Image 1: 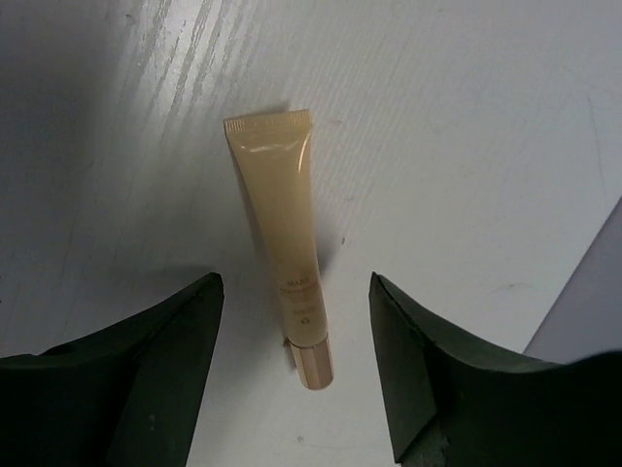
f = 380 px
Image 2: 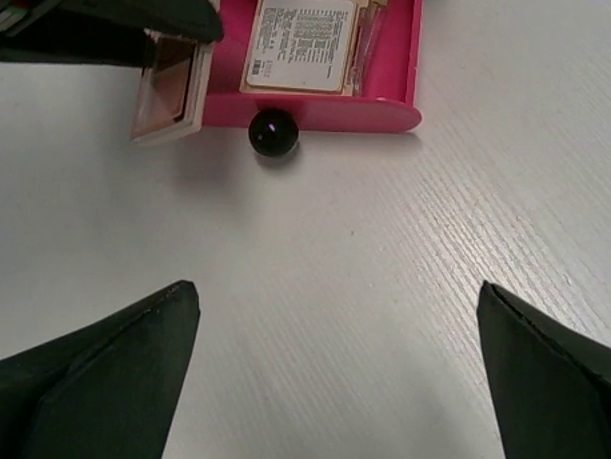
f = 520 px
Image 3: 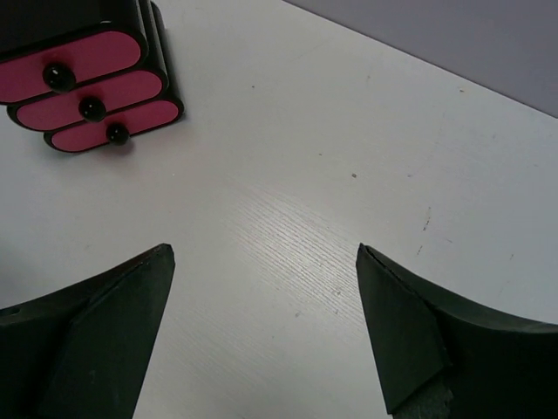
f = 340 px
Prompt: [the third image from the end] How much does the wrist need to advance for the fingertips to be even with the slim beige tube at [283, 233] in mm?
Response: 9 mm.

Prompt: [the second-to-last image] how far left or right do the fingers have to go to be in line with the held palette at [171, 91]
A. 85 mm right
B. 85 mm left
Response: B. 85 mm left

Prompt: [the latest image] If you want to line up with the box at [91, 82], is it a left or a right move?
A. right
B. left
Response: B. left

